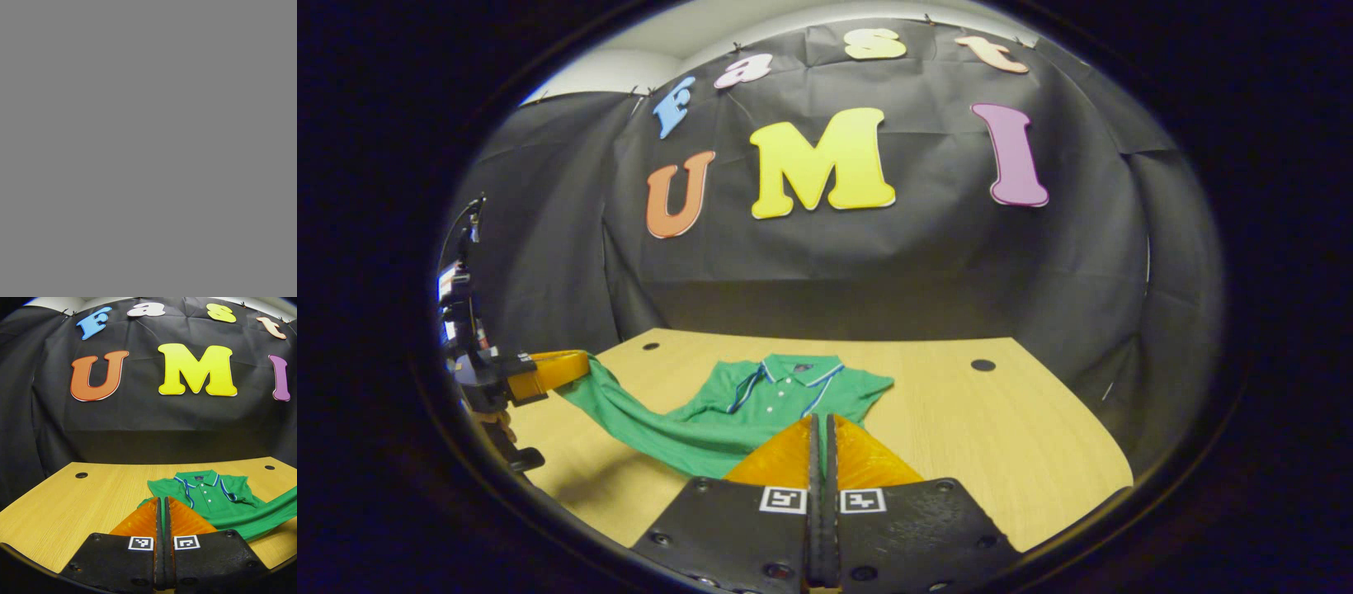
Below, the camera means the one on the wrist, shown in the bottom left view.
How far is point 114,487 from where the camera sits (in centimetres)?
44.2

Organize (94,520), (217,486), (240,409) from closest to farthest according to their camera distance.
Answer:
(94,520) < (217,486) < (240,409)

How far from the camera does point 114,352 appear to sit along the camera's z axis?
19.09 inches

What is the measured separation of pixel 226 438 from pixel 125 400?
1.633ft

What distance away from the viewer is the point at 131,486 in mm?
444

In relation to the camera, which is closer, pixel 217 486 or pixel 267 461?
pixel 217 486

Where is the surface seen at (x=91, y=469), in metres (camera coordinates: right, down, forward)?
(-0.279, 0.128, 0.594)

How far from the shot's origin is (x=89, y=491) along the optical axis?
1.345 feet

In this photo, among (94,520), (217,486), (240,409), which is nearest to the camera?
(94,520)

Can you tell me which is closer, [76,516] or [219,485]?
[76,516]

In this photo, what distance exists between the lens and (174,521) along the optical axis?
0.087 m

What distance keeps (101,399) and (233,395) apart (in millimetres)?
605

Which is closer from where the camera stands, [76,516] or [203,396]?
[76,516]

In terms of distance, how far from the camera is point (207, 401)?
51.0 centimetres

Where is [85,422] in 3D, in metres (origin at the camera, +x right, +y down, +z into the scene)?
(-0.299, -0.121, 0.563)

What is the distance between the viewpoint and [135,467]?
0.602m

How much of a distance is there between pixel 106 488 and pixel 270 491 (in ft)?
1.897

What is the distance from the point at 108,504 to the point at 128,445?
1.007ft

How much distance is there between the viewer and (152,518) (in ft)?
0.308

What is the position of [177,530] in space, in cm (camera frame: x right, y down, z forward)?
(1.8, 6.7, 7.3)

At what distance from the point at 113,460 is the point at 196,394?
0.504 metres

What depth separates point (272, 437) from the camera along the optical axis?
480 millimetres

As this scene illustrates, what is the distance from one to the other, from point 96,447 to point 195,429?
45.9 cm
